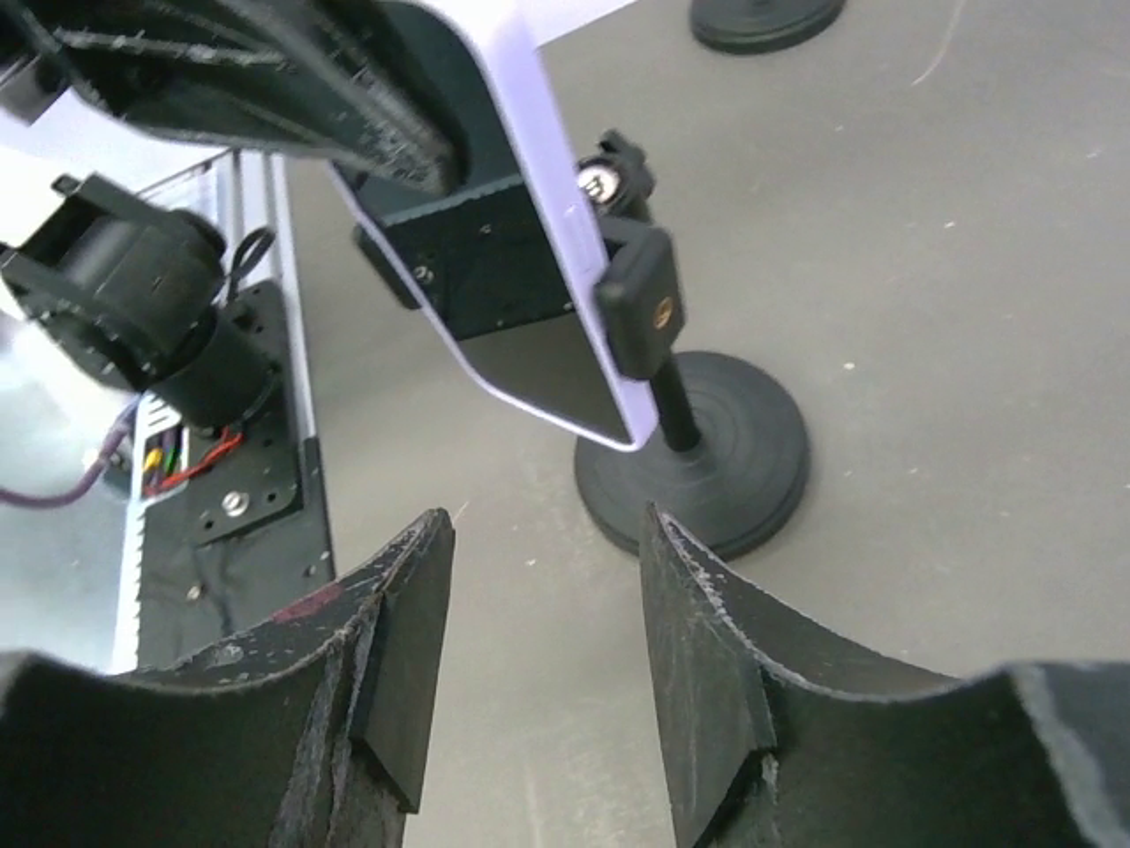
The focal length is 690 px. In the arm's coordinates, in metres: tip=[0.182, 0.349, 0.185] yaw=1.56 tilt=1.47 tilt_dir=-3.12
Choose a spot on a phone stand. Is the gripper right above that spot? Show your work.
Phone stand: pixel (724, 463)
Where the gripper would land: (658, 701)
Offset right in the image ≈ 0.040 m
Offset up in the image ≈ 0.097 m
Image right, in the arm's axes = (cos(yaw), sin(yaw)) = (cos(1.56), sin(1.56)) = (0.011, 1.000)
Image up, in the arm's axes = (-sin(yaw), cos(yaw)) = (-1.000, 0.011)
Move = offset right × image right + offset up × image up = 0.040 × (0.011, 1.000) + 0.097 × (-1.000, 0.011) = (-0.097, 0.041) m
Goal = tip + move = (0.182, 0.349) + (-0.097, 0.041) = (0.085, 0.390) m
Distance to move = √((-0.097)² + 0.041²) = 0.105 m
Lined up (within 0.02 m)? 0.105 ≥ 0.02, so no
